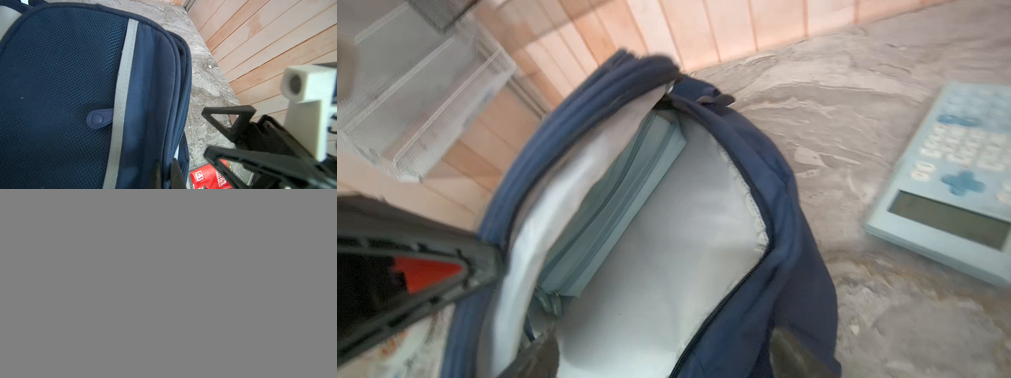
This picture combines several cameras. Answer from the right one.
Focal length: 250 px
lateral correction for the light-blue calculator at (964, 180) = right
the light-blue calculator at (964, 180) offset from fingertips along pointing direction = 11.0 centimeters
